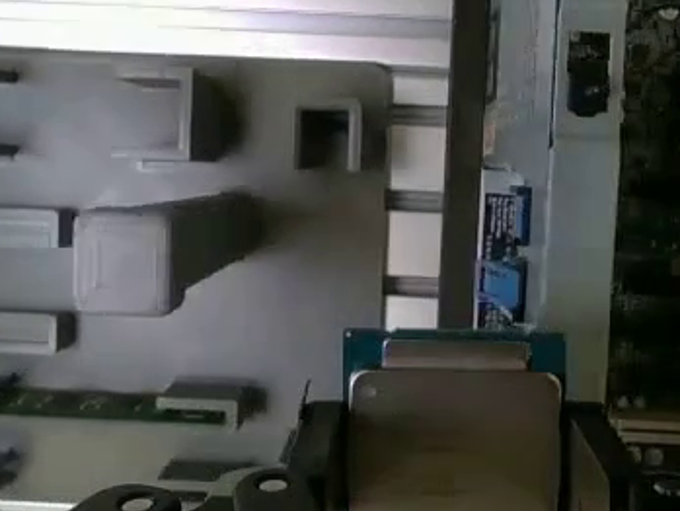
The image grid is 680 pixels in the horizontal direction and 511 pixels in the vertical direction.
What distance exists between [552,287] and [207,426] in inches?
8.07

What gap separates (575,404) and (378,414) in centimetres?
4.0

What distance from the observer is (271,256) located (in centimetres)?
35.6

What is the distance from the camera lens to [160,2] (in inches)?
13.90

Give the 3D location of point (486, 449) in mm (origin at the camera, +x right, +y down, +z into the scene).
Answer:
(30, 39, 157)

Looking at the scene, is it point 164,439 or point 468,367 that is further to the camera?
point 164,439

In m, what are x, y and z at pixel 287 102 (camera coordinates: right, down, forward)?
(-0.024, -0.069, 0.348)

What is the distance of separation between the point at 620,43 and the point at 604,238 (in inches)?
1.81

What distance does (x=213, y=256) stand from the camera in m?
0.285

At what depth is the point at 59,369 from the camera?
0.370 m

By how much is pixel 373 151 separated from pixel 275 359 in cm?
10.6

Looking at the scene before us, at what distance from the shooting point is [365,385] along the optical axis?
0.158 metres

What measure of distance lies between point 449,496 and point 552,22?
0.363 ft

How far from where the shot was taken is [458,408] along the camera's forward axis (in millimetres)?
157

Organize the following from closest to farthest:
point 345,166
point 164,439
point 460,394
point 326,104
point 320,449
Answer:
point 320,449 < point 460,394 < point 326,104 < point 345,166 < point 164,439

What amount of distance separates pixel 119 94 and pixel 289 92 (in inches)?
3.05

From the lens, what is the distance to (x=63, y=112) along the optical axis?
1.169 feet

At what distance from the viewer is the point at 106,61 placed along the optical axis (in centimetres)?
35.3

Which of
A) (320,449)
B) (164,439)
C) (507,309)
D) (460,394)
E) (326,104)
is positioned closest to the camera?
(320,449)

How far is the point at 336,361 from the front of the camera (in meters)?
0.358

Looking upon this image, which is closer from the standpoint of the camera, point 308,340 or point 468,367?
point 468,367

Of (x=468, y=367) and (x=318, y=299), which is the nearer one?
(x=468, y=367)

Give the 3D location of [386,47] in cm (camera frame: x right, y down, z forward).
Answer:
(2.1, -9.5, 34.6)
